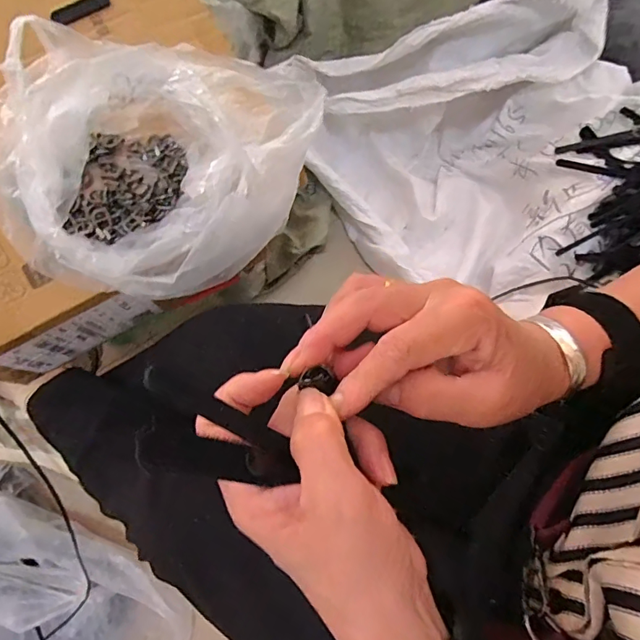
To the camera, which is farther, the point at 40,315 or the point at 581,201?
the point at 581,201

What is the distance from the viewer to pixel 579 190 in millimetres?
663

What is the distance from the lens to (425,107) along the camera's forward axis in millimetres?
713

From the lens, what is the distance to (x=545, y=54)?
716mm

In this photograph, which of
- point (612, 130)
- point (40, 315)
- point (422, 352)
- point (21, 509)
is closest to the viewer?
point (422, 352)

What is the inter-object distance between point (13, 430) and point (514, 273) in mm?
734

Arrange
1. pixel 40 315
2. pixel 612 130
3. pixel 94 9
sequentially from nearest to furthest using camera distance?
pixel 40 315 < pixel 94 9 < pixel 612 130

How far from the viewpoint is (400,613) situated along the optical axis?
178 millimetres

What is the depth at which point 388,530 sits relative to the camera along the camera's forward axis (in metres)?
0.18

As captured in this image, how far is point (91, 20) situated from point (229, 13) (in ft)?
0.86

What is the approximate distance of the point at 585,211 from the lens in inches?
25.69

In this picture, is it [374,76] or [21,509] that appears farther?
[374,76]

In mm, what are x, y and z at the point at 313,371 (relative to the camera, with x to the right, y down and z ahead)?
(-3, 25, 217)

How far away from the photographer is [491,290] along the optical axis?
69.8cm

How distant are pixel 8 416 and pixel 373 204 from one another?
25.26 inches

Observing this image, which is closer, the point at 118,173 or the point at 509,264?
the point at 118,173

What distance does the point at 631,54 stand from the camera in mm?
760

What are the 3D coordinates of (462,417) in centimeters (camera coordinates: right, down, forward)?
(6.6, 4.5, 21.0)

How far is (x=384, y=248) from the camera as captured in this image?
701 mm

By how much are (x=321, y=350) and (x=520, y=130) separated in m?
0.70

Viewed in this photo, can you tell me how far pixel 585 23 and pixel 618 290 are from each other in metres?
0.63

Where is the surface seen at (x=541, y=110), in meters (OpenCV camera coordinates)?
(0.339, -0.319, 0.716)

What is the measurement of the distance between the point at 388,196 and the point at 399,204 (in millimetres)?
25
